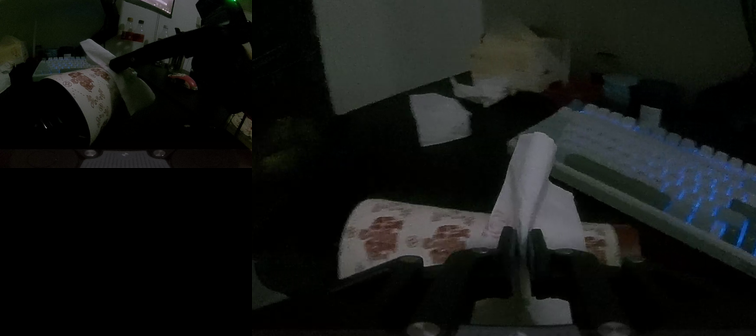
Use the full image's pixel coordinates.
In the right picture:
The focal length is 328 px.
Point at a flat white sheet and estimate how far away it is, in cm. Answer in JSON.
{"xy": [439, 118], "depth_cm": 43.6}
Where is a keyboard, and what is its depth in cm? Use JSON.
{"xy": [673, 180], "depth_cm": 30.2}
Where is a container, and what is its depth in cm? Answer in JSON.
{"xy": [401, 231], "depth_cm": 17.0}
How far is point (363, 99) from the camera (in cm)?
121.4
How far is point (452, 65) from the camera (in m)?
0.913
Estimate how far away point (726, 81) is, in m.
0.423
